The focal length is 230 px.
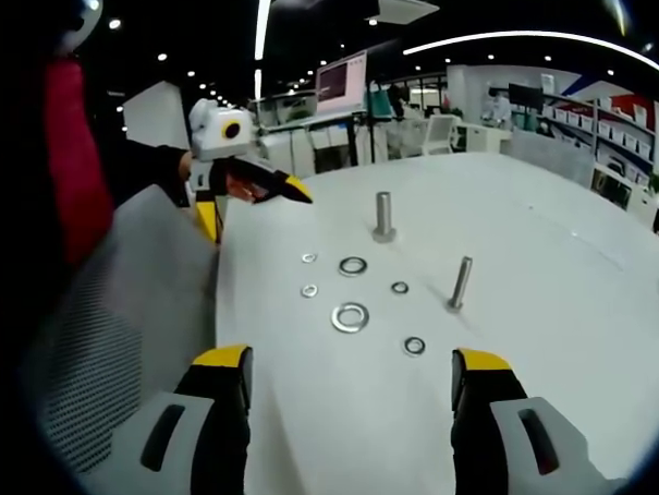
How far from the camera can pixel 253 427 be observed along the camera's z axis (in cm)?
12.8

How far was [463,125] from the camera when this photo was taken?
2.79 meters

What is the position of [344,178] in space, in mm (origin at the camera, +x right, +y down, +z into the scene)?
(39, -185, 598)

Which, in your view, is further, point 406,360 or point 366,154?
point 366,154

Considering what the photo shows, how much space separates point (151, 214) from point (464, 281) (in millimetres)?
367

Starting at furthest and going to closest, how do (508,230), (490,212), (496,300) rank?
1. (490,212)
2. (508,230)
3. (496,300)

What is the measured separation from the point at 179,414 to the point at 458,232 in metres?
0.36

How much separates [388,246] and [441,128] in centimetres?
208.4

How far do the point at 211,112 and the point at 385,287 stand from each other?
298mm

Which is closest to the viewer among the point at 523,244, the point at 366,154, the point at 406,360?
the point at 406,360

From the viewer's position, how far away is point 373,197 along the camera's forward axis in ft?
1.50

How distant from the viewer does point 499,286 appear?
206 mm

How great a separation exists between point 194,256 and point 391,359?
29.5cm

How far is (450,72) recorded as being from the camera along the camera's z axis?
333.5cm

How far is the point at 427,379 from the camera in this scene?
0.14m

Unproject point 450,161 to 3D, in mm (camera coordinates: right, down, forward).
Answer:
(411, -297, 678)

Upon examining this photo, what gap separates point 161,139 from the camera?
292.4 centimetres

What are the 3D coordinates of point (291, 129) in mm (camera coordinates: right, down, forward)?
(-134, -402, 710)

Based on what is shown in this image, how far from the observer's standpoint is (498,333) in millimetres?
160

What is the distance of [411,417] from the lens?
122 millimetres

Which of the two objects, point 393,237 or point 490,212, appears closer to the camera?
point 393,237

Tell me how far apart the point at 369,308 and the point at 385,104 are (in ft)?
6.46

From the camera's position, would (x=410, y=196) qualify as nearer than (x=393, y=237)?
No
